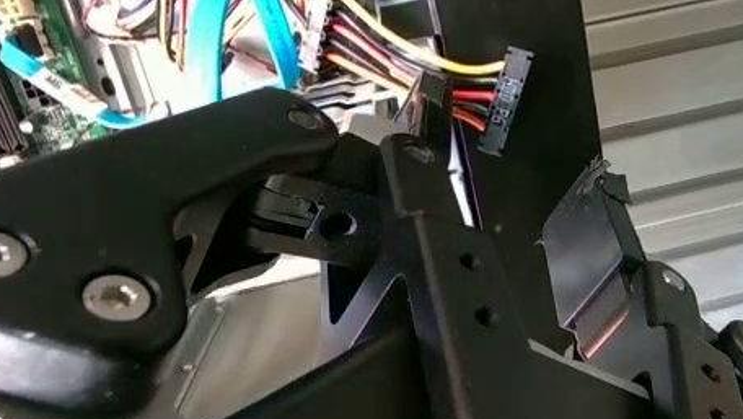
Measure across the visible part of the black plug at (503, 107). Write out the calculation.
True span ≈ 2.7 cm
Endpoints: (489, 153), (521, 49)
Apparent span = sqrt((521 - 489)^2 + (153 - 49)^2) = 109 px
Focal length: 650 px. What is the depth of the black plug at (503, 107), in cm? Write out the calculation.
Distance from the camera = focal length * true span / apparent span = 650 * 2.7 / 109 = 16.1 cm
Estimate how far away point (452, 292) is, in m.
0.08
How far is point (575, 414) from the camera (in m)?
0.08
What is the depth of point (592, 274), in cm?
13.5
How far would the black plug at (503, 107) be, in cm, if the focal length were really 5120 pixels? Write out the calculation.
Distance from the camera = focal length * true span / apparent span = 5120 * 2.7 / 109 = 126.8 cm
